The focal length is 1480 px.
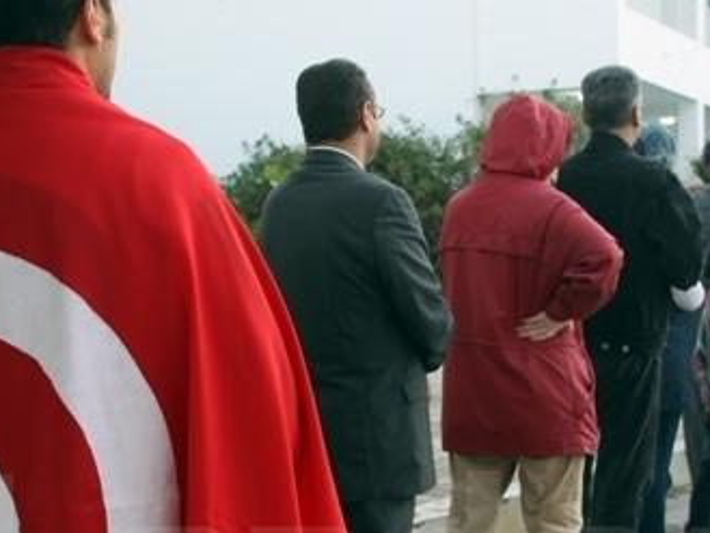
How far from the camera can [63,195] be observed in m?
1.93

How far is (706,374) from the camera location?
6.25 meters

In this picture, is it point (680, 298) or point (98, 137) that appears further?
point (680, 298)

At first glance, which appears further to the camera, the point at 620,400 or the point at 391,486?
the point at 620,400

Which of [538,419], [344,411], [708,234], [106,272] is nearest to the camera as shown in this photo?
[106,272]

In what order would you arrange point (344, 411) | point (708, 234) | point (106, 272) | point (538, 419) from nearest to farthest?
point (106, 272) → point (344, 411) → point (538, 419) → point (708, 234)

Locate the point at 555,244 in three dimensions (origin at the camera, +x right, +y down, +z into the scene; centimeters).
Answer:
(63, -7, 462)

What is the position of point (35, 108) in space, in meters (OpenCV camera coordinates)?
(-0.42, -0.21, 1.99)

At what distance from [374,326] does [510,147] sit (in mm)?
1092

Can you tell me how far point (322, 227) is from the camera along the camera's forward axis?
3897 mm

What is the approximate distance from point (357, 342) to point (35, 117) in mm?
1994

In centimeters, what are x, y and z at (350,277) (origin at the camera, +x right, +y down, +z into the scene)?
(-1, 3, 389)

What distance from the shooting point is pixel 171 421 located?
1.94 metres

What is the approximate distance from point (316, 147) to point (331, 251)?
0.34m

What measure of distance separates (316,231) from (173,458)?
1.99 m

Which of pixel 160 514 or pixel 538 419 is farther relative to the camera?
pixel 538 419

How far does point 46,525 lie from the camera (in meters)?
1.91

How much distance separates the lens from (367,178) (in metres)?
3.94

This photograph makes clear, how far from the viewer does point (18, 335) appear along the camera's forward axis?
194 cm

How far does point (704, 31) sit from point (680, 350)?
63.2 ft

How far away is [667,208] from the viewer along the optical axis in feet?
17.1

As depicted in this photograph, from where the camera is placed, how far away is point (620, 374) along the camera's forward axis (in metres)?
5.21

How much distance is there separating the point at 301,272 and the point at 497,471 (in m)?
1.24
